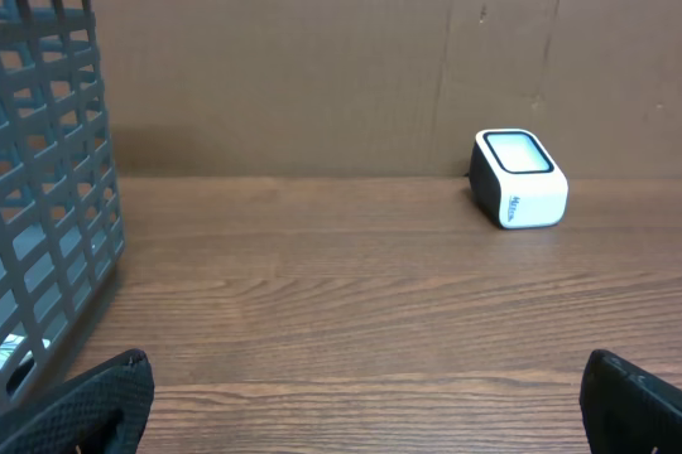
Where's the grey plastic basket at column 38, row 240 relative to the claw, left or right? Left.
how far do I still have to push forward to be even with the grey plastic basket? Around 15.3cm.
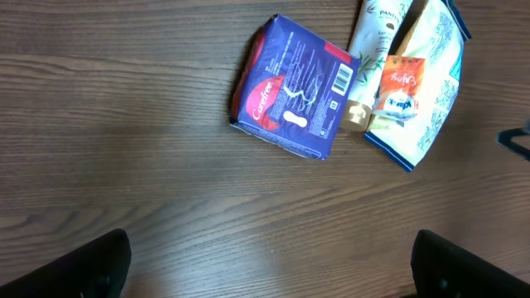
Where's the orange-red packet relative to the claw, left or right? Right.
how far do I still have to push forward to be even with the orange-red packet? Around 24.1cm.
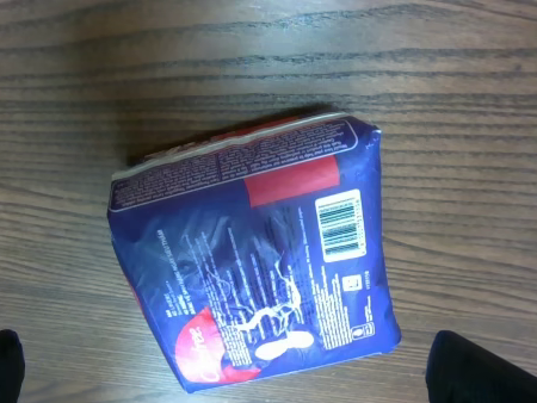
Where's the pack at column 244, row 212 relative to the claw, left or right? Right.
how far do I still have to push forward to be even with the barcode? Around 7.4cm.
